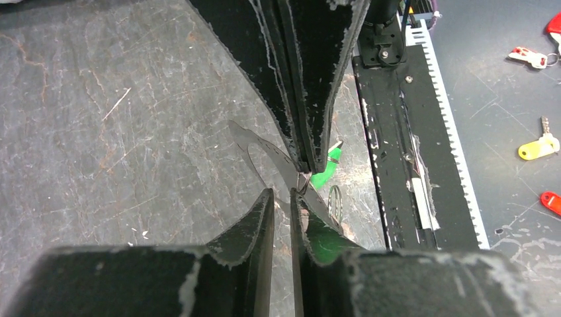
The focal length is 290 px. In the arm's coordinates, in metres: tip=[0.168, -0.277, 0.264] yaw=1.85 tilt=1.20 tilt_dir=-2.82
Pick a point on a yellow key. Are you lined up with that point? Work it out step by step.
Yellow key: at (544, 146)
Where the gripper would land, going straight down: (302, 229)
Offset right in the image ≈ 0.339 m
Offset up in the image ≈ 0.107 m
Image right, in the arm's axes = (cos(yaw), sin(yaw)) = (cos(1.85), sin(1.85)) = (-0.276, 0.961)
Image up, in the arm's axes = (-sin(yaw), cos(yaw)) = (-0.961, -0.276)
Move = offset right · image right + offset up · image up = 0.339 · (-0.276, 0.961) + 0.107 · (-0.961, -0.276) = (-0.196, 0.296) m
Goal = tip + move = (0.168, -0.277) + (-0.196, 0.296) = (-0.028, 0.019) m
Distance to move = √((-0.196)² + 0.296²) = 0.355 m
Lined up (within 0.02 m)? 0.355 ≥ 0.02, so no
